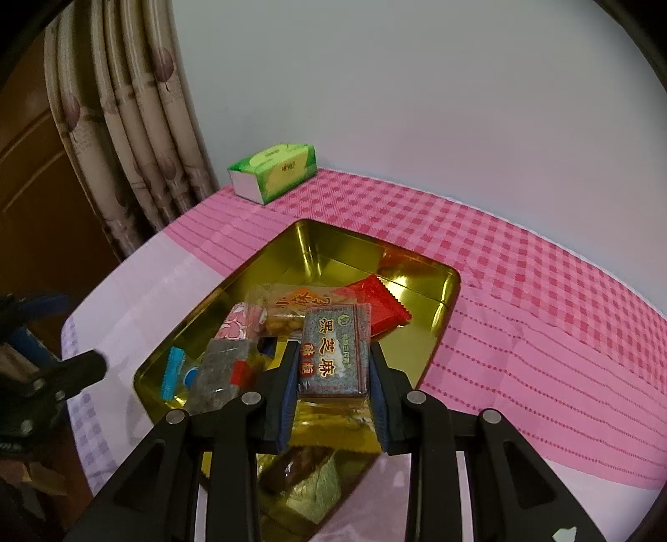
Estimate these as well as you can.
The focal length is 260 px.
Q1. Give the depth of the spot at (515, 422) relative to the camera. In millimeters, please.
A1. 140

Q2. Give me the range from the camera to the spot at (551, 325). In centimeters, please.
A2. 19.0

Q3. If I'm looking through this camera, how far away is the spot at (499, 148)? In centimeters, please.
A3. 25.6

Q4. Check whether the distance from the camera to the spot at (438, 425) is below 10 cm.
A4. Yes

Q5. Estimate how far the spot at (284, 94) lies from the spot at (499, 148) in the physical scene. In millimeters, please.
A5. 396

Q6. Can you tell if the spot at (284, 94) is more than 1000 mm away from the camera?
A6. No

